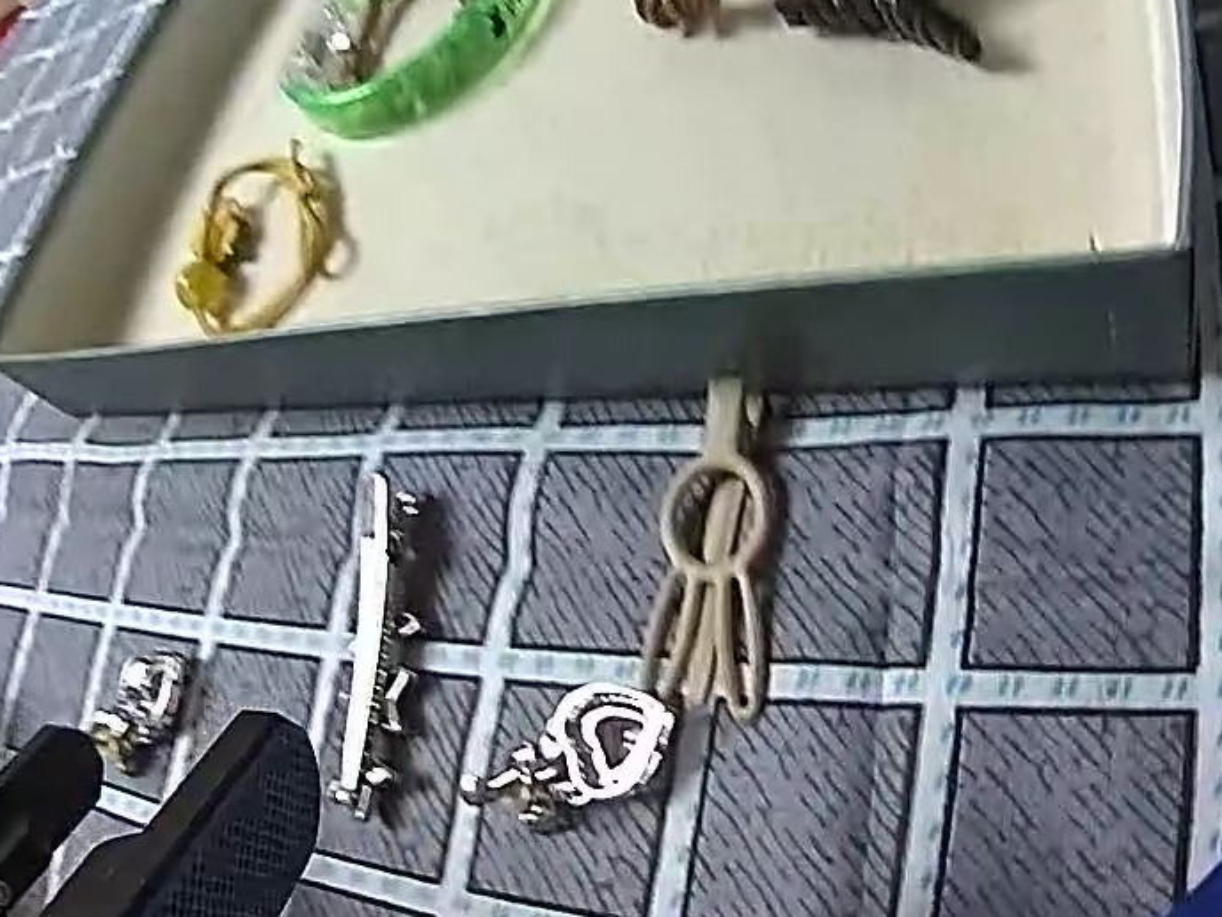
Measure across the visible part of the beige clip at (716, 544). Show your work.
True span ≈ 5.3 cm
Endpoints: (698, 704), (735, 379)
Apparent span = √((735 - 698)² + (704 - 379)²) = 327 px
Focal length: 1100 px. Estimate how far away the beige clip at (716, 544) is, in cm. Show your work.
Distance = focal length · true span / apparent span = 1100 · 5.3 / 327 = 17.8 cm
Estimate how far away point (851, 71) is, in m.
0.214
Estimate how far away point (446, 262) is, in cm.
23.0
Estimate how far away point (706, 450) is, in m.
0.179
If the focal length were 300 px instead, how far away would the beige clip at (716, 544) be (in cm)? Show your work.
Distance = focal length · true span / apparent span = 300 · 5.3 / 327 = 4.9 cm
